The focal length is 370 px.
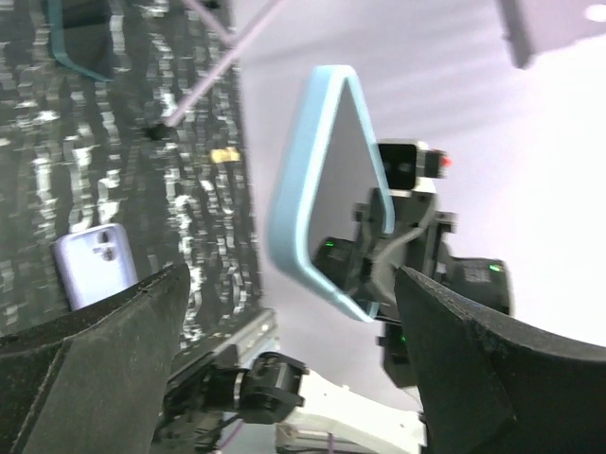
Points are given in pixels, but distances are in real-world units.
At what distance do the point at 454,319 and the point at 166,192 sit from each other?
0.48 m

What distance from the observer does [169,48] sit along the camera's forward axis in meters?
0.55

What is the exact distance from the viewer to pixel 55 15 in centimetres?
36.2

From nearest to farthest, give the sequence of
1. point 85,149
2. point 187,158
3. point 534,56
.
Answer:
1. point 534,56
2. point 85,149
3. point 187,158

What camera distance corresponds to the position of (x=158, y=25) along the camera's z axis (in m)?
0.53

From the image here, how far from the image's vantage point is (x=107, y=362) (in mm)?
84

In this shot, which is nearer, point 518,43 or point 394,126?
point 518,43

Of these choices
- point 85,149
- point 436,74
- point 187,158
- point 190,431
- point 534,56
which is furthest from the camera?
point 436,74

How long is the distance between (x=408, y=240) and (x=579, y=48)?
605 mm

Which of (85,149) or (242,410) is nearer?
(85,149)

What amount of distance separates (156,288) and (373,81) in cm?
70.8

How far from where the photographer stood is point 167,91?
21.02 inches

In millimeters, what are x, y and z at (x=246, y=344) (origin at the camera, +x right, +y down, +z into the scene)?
(-94, 217, 702)

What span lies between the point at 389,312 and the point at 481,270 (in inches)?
5.06

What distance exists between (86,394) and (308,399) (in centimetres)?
46.5

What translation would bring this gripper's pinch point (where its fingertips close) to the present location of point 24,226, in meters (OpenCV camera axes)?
(-0.234, -0.021, 0.168)

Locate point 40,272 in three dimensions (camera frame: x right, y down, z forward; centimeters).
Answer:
(-22.8, 3.8, 32.7)

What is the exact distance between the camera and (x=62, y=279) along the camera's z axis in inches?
13.71

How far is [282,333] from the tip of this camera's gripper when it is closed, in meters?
0.72

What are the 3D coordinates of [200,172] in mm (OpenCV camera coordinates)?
(-155, -93, 601)

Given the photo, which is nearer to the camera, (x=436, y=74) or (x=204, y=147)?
(x=204, y=147)

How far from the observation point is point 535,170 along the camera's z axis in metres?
0.63

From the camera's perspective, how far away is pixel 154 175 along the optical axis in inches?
19.32

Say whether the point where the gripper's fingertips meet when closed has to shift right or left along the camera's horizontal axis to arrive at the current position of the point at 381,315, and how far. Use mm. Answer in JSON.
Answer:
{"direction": "right", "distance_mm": 62}

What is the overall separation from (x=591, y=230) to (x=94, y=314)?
757 millimetres

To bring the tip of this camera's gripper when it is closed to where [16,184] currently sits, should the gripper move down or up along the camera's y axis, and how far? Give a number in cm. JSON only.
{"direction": "up", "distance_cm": 5.7}

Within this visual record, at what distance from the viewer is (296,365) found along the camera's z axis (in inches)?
20.32
